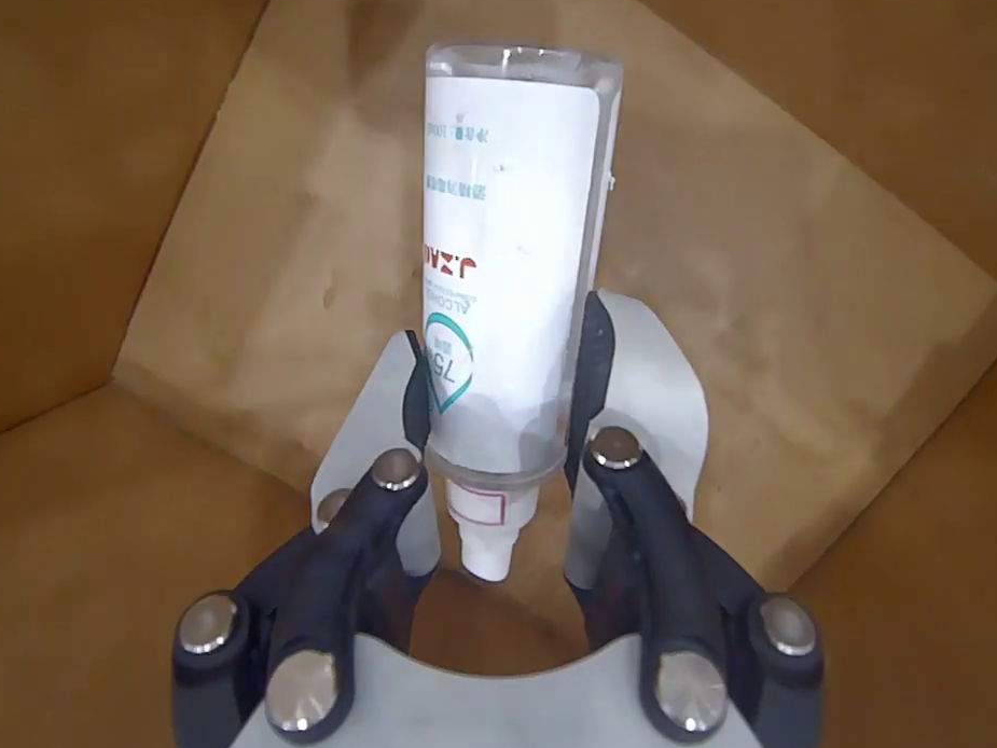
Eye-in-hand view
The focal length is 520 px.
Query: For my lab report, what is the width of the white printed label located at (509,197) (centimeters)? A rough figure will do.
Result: 3 centimeters
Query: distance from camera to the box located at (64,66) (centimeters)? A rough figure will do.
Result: 11 centimeters
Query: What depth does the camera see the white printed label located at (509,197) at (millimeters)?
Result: 93 millimeters
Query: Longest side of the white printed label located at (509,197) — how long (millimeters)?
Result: 77 millimeters
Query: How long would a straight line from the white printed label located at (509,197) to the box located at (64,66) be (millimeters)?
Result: 108 millimeters
